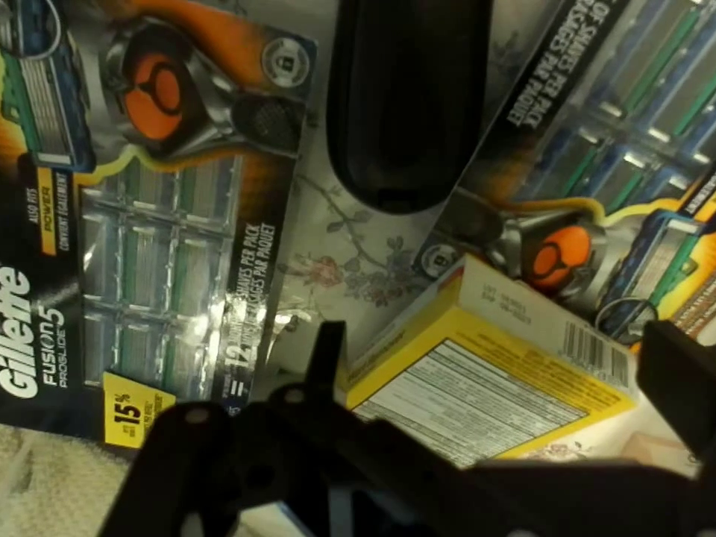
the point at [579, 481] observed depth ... 0.089 m
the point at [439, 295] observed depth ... 0.187 m
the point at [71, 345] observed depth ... 0.230 m
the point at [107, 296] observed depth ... 0.217 m
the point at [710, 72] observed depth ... 0.159 m
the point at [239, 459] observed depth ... 0.112 m
